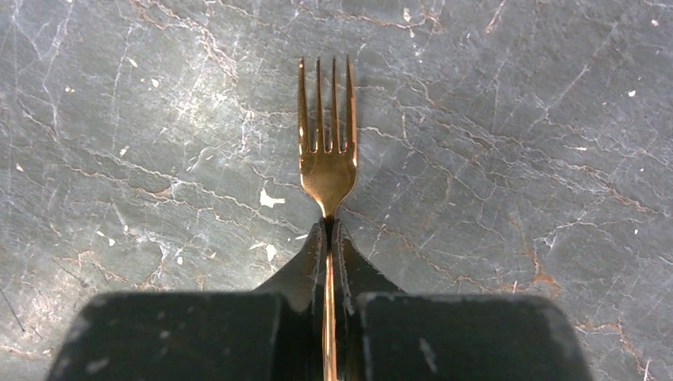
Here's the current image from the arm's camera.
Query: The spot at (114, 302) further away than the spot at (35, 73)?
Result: No.
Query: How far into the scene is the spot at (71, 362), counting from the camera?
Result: Approx. 31 mm.
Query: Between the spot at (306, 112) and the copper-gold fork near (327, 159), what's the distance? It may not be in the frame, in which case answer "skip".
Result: Approx. 20 mm.
